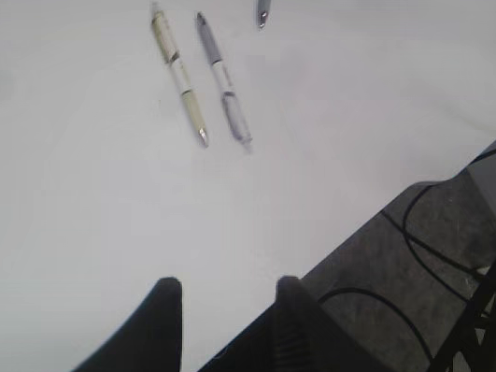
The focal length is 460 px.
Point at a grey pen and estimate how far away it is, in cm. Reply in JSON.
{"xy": [237, 124], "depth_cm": 43.6}
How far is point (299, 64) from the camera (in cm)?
48.6
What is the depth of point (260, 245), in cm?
42.2
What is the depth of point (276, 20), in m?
0.491
